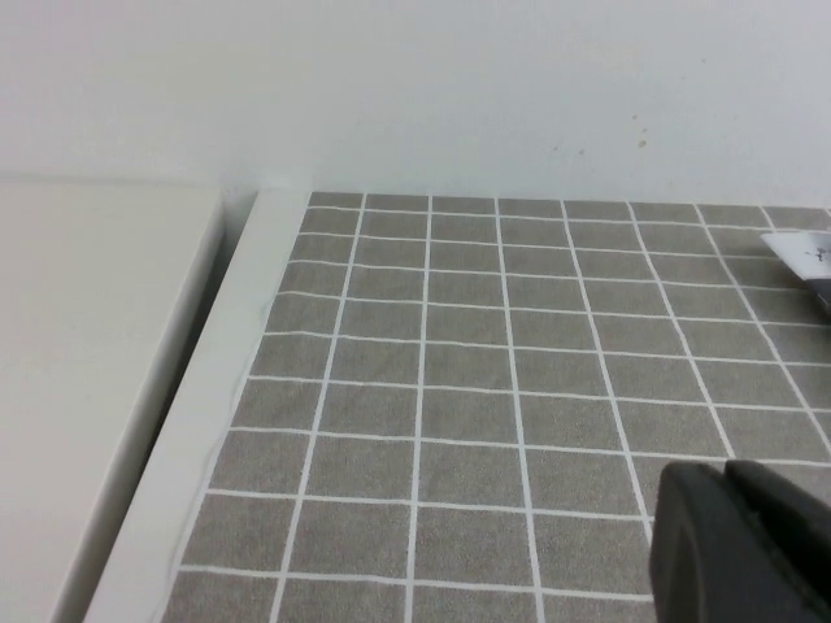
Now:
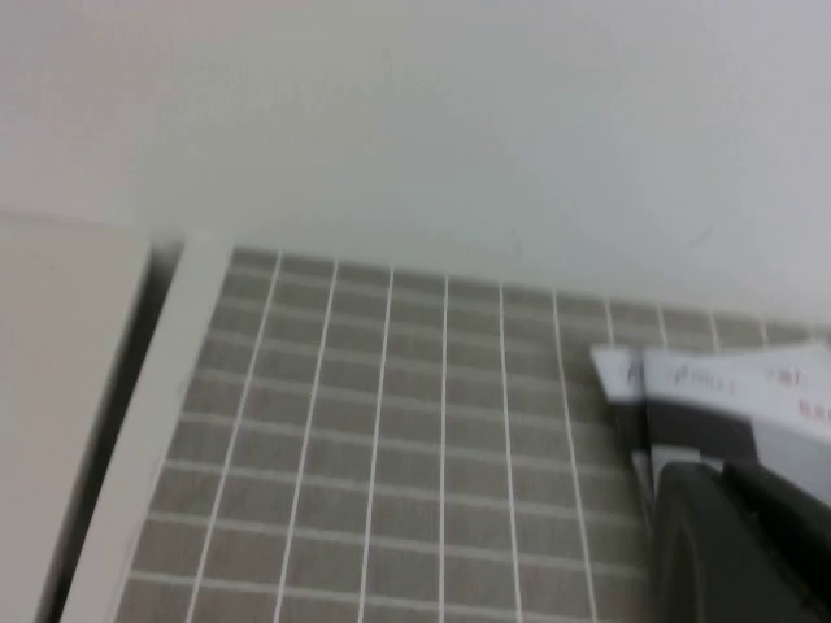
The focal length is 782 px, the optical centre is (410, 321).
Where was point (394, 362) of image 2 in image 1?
[516, 276]
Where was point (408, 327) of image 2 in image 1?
[526, 245]
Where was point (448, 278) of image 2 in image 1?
[564, 202]
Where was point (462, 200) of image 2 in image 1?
[574, 82]
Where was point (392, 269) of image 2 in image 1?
[496, 199]
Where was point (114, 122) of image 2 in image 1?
[171, 31]
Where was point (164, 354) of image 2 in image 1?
[241, 283]
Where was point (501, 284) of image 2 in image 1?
[629, 203]
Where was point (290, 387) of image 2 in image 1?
[394, 304]
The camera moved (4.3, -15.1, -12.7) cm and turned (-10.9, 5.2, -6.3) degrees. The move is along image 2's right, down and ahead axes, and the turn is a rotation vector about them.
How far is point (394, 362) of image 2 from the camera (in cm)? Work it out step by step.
Match in image 1: (516, 276)
Lens distortion: small
Without the rotation = (516, 276) rotated by (10.9, -5.2, 6.3) degrees = (459, 133)
Shift in y = 133 - 362 = -229 px
Pixels from centre = 133 - 321 = -188 px
Depth = (focal length · move down - pixels from centre · move ahead) / shift = (782 · (-15.1) - (-188) · (-12.7)) / (-229) = (-11808.2 - 2387.6) / (-229) = -14195.8 / (-229) = 62.0 cm
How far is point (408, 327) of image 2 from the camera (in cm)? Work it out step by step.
Match in image 1: (526, 245)
Lens distortion: small
Without the rotation = (526, 245) rotated by (10.9, -5.2, 6.3) degrees = (473, 102)
Shift in y = 102 - 327 = -225 px
Pixels from centre = 102 - 321 = -219 px
Depth = (focal length · move down - pixels from centre · move ahead) / shift = (782 · (-15.1) - (-219) · (-12.7)) / (-225) = (-11808.2 - 2781.3) / (-225) = -14589.5 / (-225) = 64.8 cm
